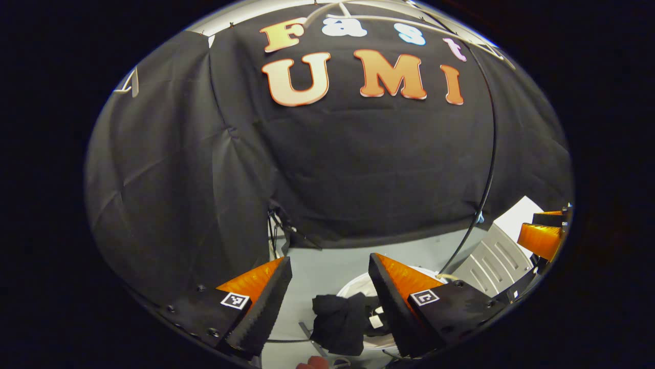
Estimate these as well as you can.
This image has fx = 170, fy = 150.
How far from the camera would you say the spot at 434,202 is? 86.9 cm
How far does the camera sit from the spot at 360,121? 69.5 cm
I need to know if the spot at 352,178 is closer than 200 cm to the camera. Yep
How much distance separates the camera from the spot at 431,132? 66.8 cm
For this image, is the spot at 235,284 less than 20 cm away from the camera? Yep
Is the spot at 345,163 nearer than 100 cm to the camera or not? Yep
